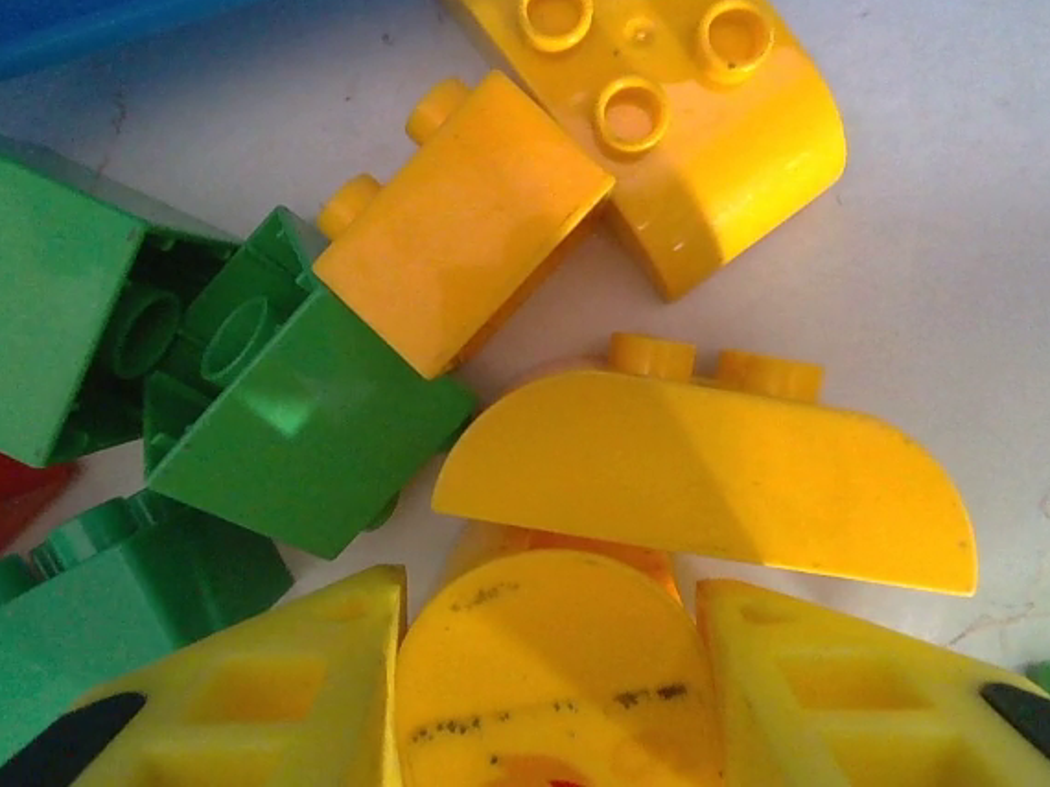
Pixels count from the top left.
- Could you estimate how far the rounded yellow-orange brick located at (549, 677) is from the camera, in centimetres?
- Depth: 7.7 centimetres.
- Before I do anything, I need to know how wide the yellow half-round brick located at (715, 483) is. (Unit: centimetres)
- roughly 1.9 centimetres
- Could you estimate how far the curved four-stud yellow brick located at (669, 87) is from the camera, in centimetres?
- It's roughly 9.1 centimetres from the lens.
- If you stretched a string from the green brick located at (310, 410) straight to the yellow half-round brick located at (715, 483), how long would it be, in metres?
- 0.048 metres
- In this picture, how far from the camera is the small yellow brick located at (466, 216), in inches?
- 3.2 inches from the camera.
